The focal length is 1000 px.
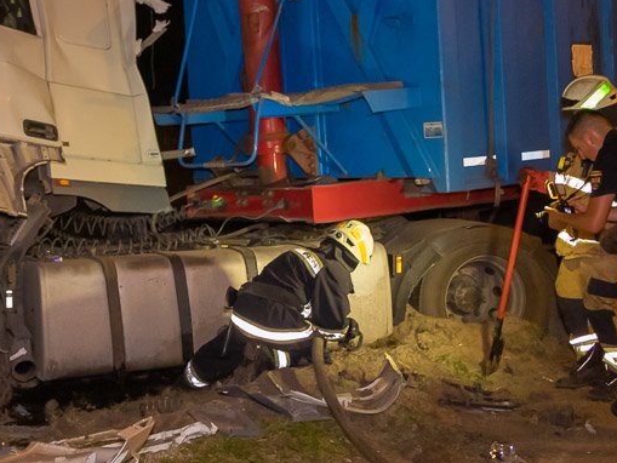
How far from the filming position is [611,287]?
5675 millimetres

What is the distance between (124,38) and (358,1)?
1.52 metres

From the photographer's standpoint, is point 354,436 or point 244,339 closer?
point 354,436

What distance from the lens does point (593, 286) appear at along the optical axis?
5.72m

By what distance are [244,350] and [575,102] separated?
229 cm

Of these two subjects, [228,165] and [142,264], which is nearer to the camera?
[142,264]

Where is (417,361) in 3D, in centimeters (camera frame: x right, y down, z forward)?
(60, 73, 592)

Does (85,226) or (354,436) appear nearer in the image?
(354,436)

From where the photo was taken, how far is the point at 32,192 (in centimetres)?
509

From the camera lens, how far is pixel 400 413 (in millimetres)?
5204

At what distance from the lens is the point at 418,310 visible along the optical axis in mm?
6308

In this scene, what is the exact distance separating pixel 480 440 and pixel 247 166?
2510 mm

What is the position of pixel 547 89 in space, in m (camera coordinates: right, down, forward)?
(1.54, -0.94, 6.69)

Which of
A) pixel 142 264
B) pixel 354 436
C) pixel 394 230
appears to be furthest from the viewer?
pixel 394 230

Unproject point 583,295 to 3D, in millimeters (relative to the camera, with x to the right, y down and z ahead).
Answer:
(1478, 331, 5750)

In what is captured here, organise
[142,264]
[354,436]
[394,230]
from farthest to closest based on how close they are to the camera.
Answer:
[394,230]
[142,264]
[354,436]

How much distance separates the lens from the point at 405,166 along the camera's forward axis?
20.4ft

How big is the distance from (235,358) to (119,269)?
796mm

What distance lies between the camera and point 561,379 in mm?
5971

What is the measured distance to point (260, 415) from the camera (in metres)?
5.03

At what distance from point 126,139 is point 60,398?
156 cm

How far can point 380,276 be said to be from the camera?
603cm

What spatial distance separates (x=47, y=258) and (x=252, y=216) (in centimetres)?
141
